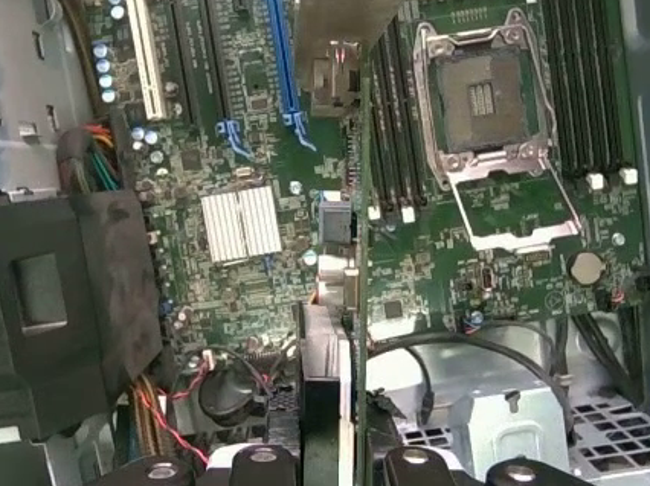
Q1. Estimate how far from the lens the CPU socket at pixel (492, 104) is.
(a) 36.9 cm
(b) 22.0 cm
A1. (a)

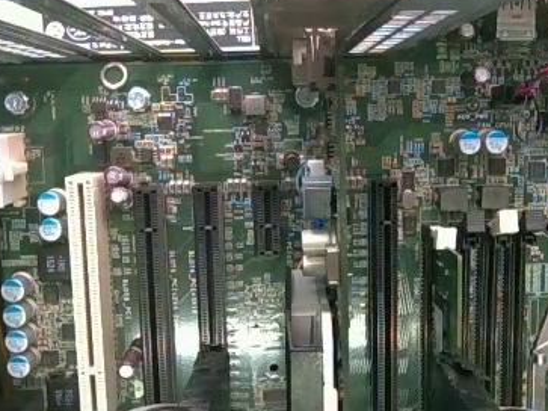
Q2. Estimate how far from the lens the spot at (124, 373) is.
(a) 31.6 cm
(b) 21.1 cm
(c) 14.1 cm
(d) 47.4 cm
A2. (b)

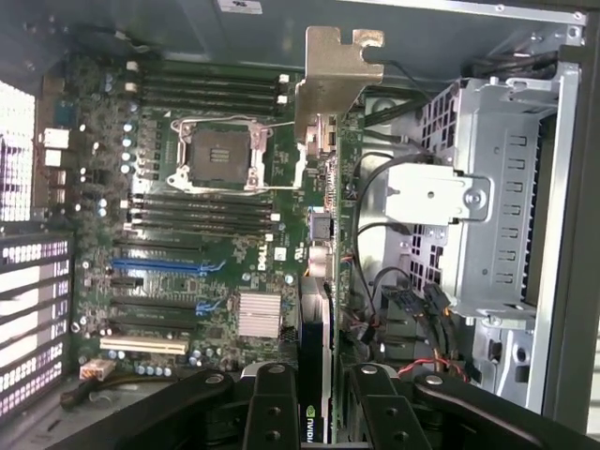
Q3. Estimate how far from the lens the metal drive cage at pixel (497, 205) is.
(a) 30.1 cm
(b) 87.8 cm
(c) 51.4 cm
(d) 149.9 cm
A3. (a)

